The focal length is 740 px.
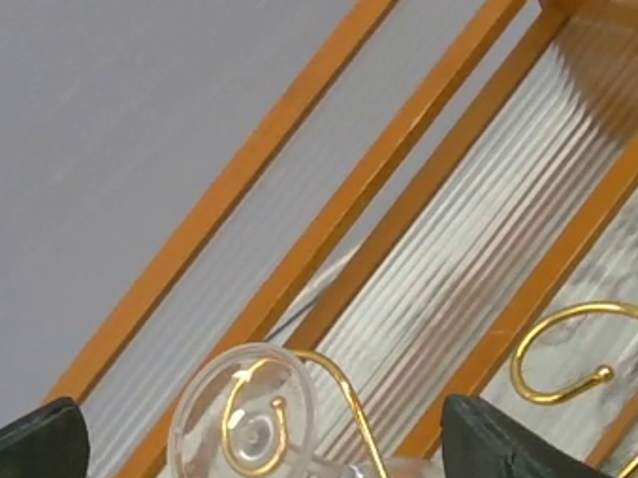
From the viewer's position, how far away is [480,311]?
0.635 m

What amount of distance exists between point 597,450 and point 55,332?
46.9 centimetres

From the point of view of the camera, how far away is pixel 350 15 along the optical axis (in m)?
0.455

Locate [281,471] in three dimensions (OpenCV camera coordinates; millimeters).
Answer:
(-14, 84, 261)

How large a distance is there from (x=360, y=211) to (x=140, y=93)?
0.891ft

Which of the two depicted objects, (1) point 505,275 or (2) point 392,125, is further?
(1) point 505,275

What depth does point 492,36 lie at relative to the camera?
1.293 feet

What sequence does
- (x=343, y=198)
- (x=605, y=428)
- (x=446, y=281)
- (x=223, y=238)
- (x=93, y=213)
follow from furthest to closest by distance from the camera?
(x=446, y=281) > (x=93, y=213) > (x=605, y=428) > (x=223, y=238) > (x=343, y=198)

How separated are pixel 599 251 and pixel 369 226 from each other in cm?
20.5

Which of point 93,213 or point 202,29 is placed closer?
point 202,29

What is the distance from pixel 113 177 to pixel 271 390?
381 mm

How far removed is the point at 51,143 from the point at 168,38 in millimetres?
119

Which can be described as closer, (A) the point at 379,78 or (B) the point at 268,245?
(B) the point at 268,245

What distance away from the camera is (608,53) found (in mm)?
553

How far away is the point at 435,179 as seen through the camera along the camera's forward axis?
0.540 metres

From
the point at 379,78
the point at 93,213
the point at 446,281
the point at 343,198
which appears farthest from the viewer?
the point at 446,281

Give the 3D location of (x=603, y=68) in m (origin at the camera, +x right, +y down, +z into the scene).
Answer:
(0.211, -0.125, 0.568)

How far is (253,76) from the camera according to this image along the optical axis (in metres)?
0.609

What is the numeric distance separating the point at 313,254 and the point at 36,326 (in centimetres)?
38.3

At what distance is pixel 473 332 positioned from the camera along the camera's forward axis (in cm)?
62.4

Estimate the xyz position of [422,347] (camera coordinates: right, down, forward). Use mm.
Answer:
(90, 95, 644)

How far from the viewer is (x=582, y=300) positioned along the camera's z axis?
1.976ft

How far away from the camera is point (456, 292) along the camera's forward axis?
2.146ft
